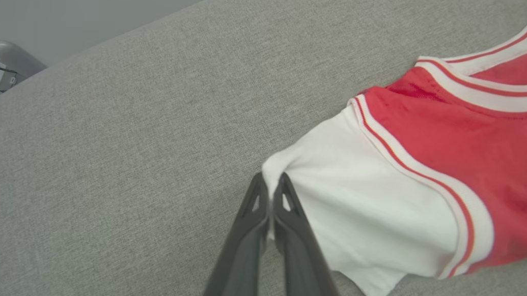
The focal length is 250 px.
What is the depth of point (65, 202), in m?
0.184
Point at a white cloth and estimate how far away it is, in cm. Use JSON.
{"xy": [382, 223], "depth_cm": 13.2}
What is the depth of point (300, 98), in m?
0.192
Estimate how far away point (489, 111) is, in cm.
17.5
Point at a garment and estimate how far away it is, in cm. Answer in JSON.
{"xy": [439, 173], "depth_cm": 15.7}
